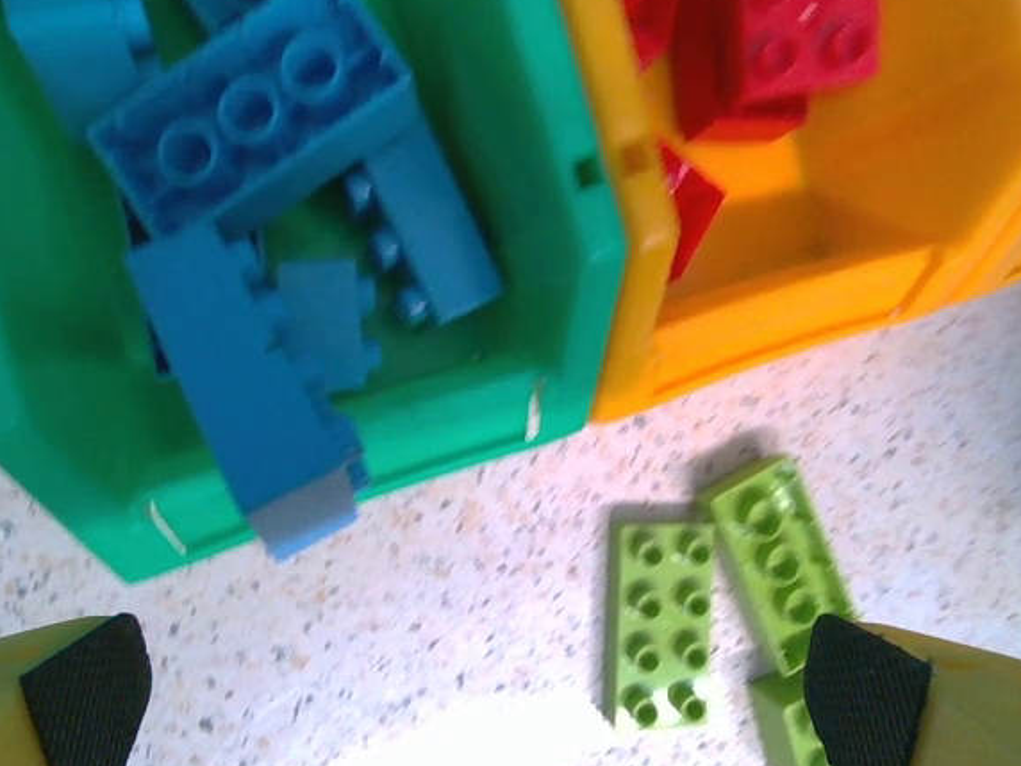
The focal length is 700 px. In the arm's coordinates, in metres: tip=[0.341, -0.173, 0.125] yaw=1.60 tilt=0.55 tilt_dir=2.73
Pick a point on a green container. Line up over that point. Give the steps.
Green container: at (9, 218)
Where the gripper would land: (379, 526)
Error right in the image ~ -0.075 m
Error up in the image ~ 0.068 m
Image right, in the arm's axes = (cos(yaw), sin(yaw)) = (cos(1.60), sin(1.60)) = (-0.029, 1.000)
Image up, in the arm's axes = (-sin(yaw), cos(yaw)) = (-1.000, -0.029)
Move = error right * image right + error up * image up = -0.075 * (-0.029, 1.000) + 0.068 * (-1.000, -0.029) = (-0.066, -0.077) m
New position = tip + move = (0.341, -0.173) + (-0.066, -0.077) = (0.275, -0.250) m
Distance to move = sqrt((-0.066)**2 + (-0.077)**2) = 0.101 m
Already lined up (within 0.02 m)? 0.101 >= 0.02, so no
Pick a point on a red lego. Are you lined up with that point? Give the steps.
Red lego: at (802, 27)
Where the gripper would land: (379, 526)
Error right in the image ~ 0.094 m
Error up in the image ~ 0.125 m
Image right, in the arm's axes = (cos(yaw), sin(yaw)) = (cos(1.60), sin(1.60)) = (-0.029, 1.000)
Image up, in the arm's axes = (-sin(yaw), cos(yaw)) = (-1.000, -0.029)
Move = error right * image right + error up * image up = 0.094 * (-0.029, 1.000) + 0.125 * (-1.000, -0.029) = (-0.128, 0.090) m
New position = tip + move = (0.341, -0.173) + (-0.128, 0.090) = (0.213, -0.083) m
Distance to move = sqrt((-0.128)**2 + 0.090**2) = 0.156 m
Lined up (within 0.02 m)? 0.156 >= 0.02, so no
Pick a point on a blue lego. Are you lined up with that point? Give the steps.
Blue lego: at (298, 90)
Where the gripper would land: (379, 526)
Error right in the image ~ -0.024 m
Error up in the image ~ 0.101 m
Image right, in the arm's axes = (cos(yaw), sin(yaw)) = (cos(1.60), sin(1.60)) = (-0.029, 1.000)
Image up, in the arm's axes = (-sin(yaw), cos(yaw)) = (-1.000, -0.029)
Move = error right * image right + error up * image up = -0.024 * (-0.029, 1.000) + 0.101 * (-1.000, -0.029) = (-0.100, -0.027) m
New position = tip + move = (0.341, -0.173) + (-0.100, -0.027) = (0.241, -0.200) m
Distance to move = sqrt((-0.100)**2 + (-0.027)**2) = 0.104 m
Lined up (within 0.02 m)? 0.104 >= 0.02, so no
